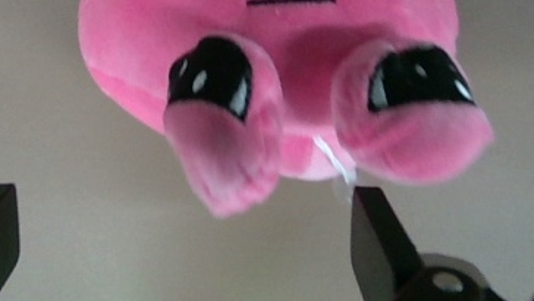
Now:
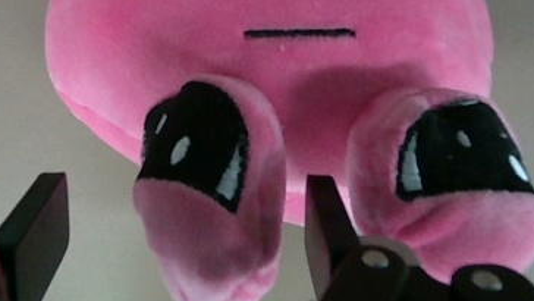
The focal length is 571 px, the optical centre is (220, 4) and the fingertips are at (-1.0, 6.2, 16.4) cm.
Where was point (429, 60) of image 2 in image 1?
[396, 22]
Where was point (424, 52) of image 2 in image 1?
[392, 15]
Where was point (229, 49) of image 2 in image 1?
[235, 14]
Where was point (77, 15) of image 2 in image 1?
[108, 0]
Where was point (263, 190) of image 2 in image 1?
[264, 111]
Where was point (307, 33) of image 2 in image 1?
[296, 0]
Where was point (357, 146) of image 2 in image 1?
[337, 81]
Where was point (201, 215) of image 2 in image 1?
[217, 121]
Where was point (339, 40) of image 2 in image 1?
[323, 5]
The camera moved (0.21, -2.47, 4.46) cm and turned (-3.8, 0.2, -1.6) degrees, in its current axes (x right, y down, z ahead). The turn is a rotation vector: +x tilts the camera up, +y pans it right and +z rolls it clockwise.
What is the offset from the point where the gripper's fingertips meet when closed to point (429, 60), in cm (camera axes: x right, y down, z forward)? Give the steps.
Match in image 1: (396, 22)
Lens distortion: small
Without the rotation = (396, 22) rotated by (3.8, -0.2, 1.6) degrees = (394, -11)
Parallax in y = -11 - 60 = -71 px
Pixels from centre = -11 - 4 = -15 px
Depth = (focal length × move down - pixels from centre × move ahead) / parallax = (571 × (-2.47) - (-15) × 4.46) / (-71) = (-1410.37 - (-66.9)) / (-71) = -1343.47 / (-71) = 18.9 cm
Right of the camera = (x - centre x) × depth / focal length = (429 - 220) × 18.9 / 571 = 6.9 cm
Down from the camera = (y - centre y) × depth / focal length = (60 - 4) × 18.9 / 571 = 1.9 cm
Offset = (right, down, depth) - fingertips = (6.9, 1.9, 18.9) - (-1.0, 6.2, 16.4) = (7.9, -4.3, 2.5) cm
Between the fingers? no
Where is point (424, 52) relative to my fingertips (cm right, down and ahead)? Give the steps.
Match in image 1: (392, 15)
Lens distortion: small
Without the rotation = (392, 15) rotated by (3.8, -0.2, 1.6) degrees = (390, -18)
Parallax in y = -18 - 52 = -70 px
Pixels from centre = -18 - 4 = -22 px
Depth = (focal length × move down - pixels from centre × move ahead) / parallax = (571 × (-2.47) - (-22) × 4.46) / (-70) = (-1410.37 - (-98.12)) / (-70) = -1312.25 / (-70) = 18.7 cm
Right of the camera = (x - centre x) × depth / focal length = (424 - 220) × 18.7 / 571 = 6.7 cm
Down from the camera = (y - centre y) × depth / focal length = (52 - 4) × 18.7 / 571 = 1.6 cm
Offset = (right, down, depth) - fingertips = (6.7, 1.6, 18.7) - (-1.0, 6.2, 16.4) = (7.7, -4.6, 2.3) cm
Between the fingers? no
